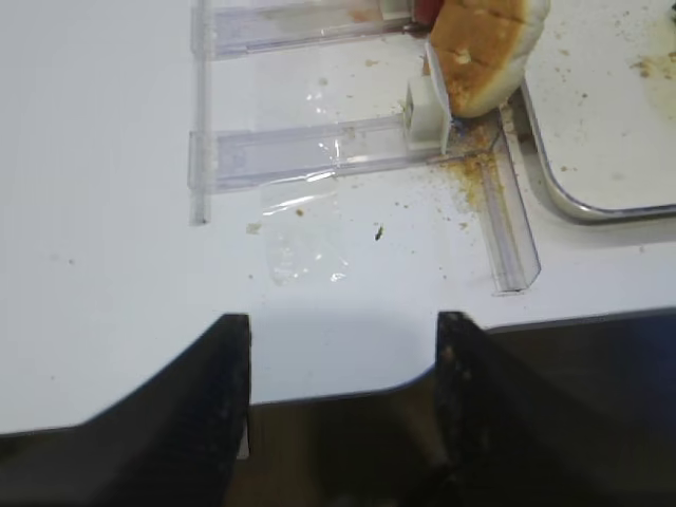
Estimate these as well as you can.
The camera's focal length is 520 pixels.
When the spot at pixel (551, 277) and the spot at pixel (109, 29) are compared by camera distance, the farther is the spot at pixel (109, 29).
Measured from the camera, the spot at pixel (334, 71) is 13.4 inches away.
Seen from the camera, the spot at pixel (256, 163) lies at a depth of 12.5 inches.
